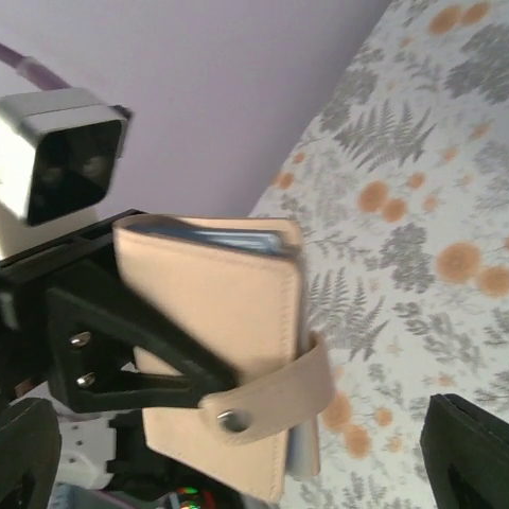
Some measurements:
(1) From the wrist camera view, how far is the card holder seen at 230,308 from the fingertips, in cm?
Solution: 6 centimeters.
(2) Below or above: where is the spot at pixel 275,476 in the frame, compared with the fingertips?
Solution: Below.
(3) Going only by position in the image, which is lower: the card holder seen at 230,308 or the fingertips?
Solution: The fingertips.
